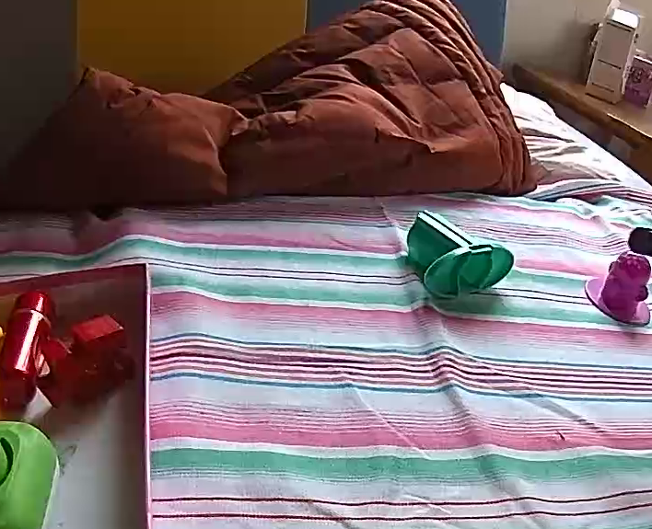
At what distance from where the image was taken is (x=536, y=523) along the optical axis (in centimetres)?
21.1

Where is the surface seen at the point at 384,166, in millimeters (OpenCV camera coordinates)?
(48, -84, 472)

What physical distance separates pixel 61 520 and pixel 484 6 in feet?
3.474

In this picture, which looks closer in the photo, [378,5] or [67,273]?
[67,273]

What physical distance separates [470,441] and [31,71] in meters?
0.922

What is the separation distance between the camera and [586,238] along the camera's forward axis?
1.573 feet

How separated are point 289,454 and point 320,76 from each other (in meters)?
0.439

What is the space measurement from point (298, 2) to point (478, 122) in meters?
0.518

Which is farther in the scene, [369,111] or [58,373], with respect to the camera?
[369,111]

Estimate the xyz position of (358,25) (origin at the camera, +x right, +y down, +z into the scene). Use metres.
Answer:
(0.037, -0.305, 0.665)

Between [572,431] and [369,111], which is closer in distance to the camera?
[572,431]

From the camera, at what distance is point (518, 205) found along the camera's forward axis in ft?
1.685

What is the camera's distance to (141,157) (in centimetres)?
40.6

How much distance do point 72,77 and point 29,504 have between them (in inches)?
34.34

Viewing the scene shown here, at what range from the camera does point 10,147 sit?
876 mm

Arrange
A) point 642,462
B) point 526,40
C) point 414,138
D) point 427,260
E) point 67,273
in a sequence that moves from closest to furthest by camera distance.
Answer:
point 642,462 < point 67,273 < point 427,260 < point 414,138 < point 526,40

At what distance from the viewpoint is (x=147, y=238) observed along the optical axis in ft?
1.226

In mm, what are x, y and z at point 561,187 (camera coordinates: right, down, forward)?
(251, -97, 582)

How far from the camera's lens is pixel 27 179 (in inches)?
15.78

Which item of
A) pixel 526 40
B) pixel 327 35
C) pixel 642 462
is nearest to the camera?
pixel 642 462

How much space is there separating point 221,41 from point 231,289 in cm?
69.4

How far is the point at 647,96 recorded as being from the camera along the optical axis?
3.995ft

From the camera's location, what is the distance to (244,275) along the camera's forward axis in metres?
0.356
